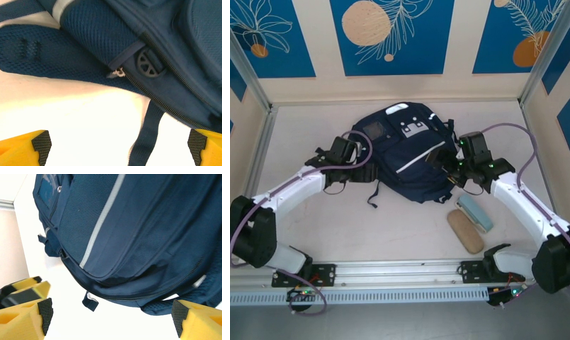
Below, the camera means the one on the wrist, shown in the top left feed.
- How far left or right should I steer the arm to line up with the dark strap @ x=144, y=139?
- right 0.033 m
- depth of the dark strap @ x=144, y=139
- 0.188 m
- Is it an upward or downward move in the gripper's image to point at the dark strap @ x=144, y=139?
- down
